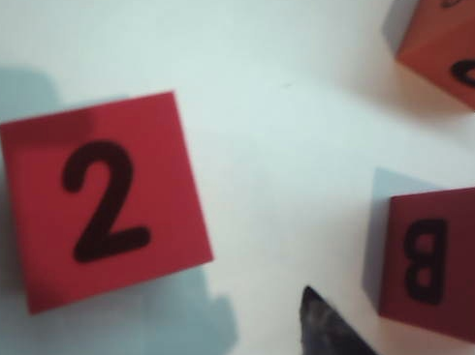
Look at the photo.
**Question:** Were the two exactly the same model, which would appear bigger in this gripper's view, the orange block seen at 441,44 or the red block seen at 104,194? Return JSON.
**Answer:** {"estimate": "the red block"}

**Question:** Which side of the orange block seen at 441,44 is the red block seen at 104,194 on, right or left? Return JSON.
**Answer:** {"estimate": "left"}

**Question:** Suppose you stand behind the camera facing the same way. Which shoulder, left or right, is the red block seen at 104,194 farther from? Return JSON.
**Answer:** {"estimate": "right"}

